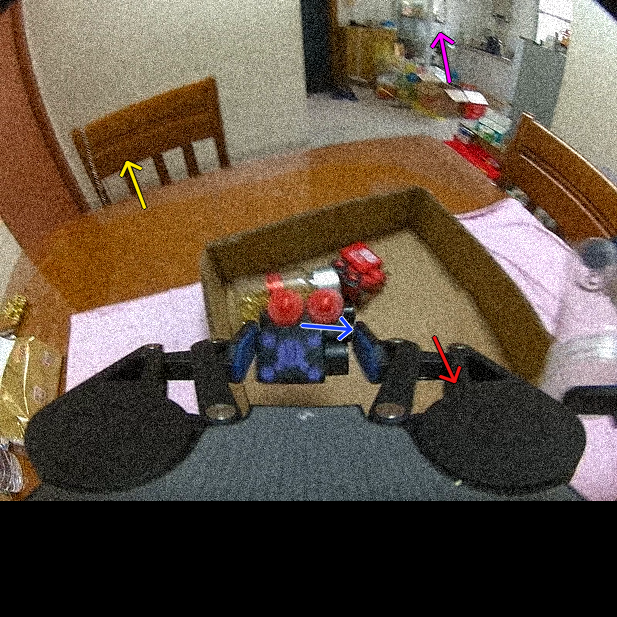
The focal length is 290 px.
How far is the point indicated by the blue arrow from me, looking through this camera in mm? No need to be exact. Maybe 134 mm.
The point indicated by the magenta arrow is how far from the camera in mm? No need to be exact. 2768 mm or so.
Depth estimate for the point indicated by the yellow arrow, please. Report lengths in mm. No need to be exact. Maybe 580 mm.
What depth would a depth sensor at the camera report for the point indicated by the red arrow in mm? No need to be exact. The depth is 70 mm.
